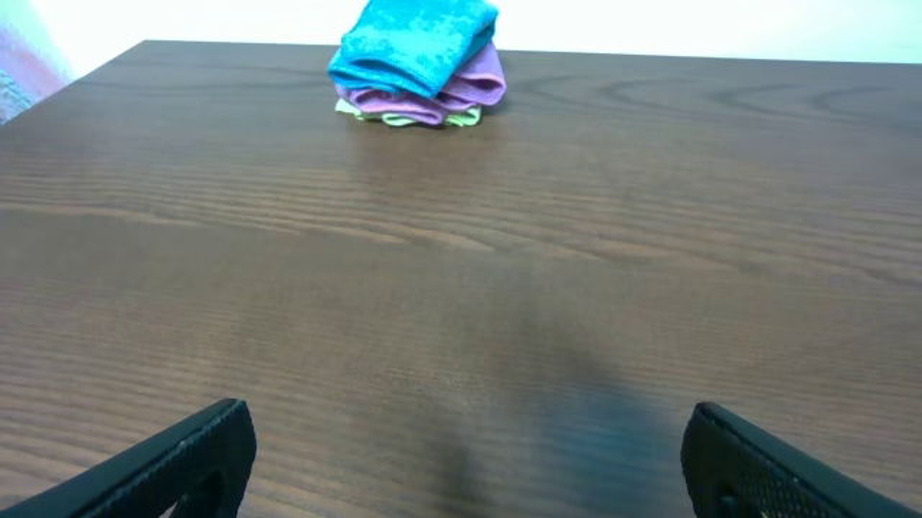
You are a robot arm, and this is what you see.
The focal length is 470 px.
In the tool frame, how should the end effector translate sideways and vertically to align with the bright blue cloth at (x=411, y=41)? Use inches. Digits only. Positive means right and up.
[-1.8, 2.6]
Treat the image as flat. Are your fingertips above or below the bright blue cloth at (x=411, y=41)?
below
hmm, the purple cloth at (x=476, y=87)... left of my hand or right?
right
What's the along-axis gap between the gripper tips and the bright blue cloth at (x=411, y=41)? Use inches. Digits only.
14.2
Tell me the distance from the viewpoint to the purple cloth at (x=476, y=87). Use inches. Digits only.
16.8
